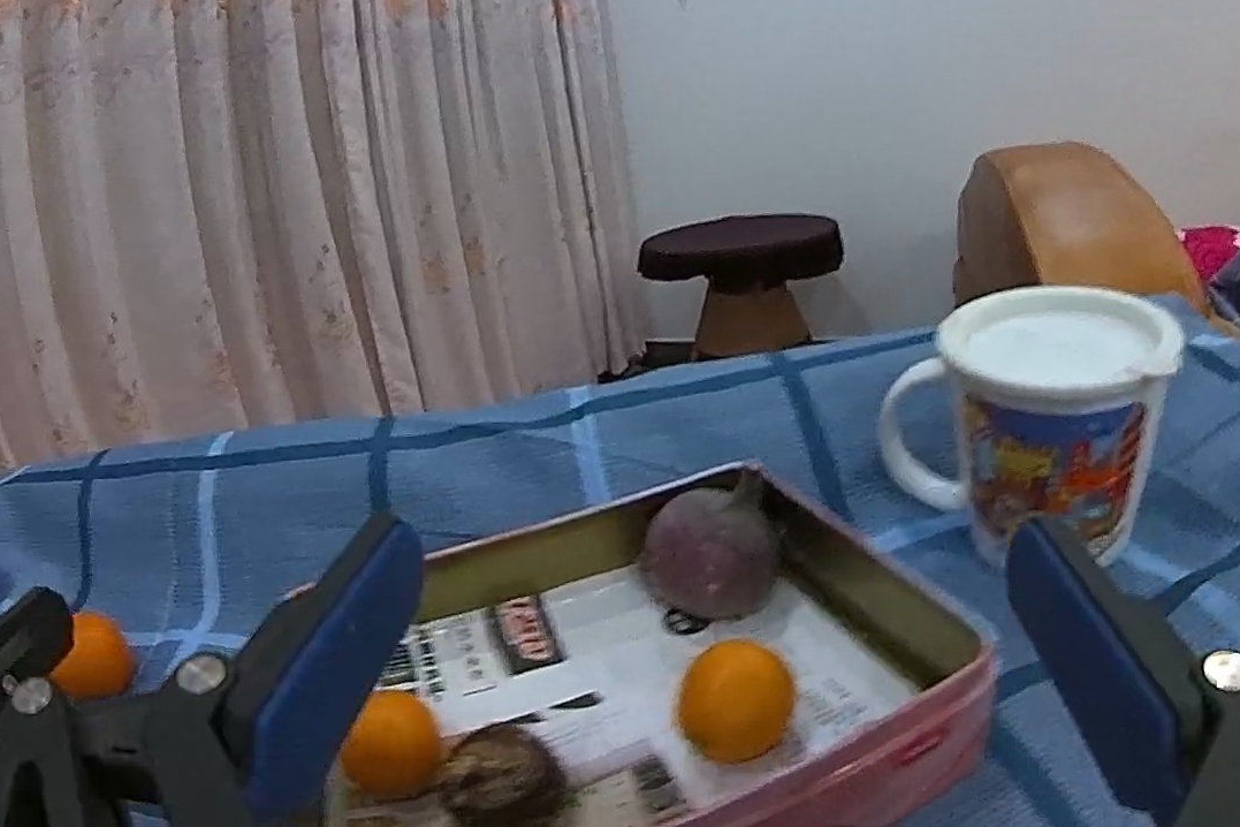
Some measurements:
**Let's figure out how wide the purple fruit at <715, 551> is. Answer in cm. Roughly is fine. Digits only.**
5

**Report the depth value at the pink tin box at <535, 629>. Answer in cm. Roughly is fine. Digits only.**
26

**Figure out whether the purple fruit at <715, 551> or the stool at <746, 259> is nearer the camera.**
purple fruit

